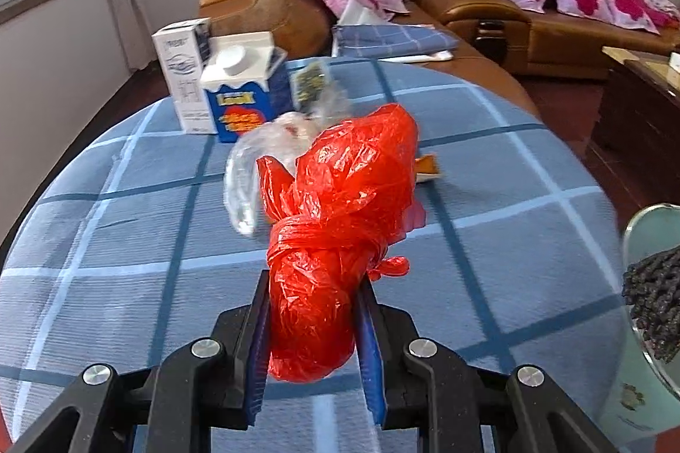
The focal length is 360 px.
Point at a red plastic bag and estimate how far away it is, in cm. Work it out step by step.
Position in the image: (349, 201)
Edges: (337, 124), (351, 353)
Apparent size = √((351 − 337)² + (353 − 124)²) = 229 px
Actual size ≈ 7.0 cm
Distance = focal length × actual size / apparent size = 360 × 7.0 / 229 = 11.0 cm
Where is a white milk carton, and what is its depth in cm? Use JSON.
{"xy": [183, 46], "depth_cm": 33.4}
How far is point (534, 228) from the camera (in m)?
0.232
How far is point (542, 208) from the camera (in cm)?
24.4
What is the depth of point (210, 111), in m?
0.362
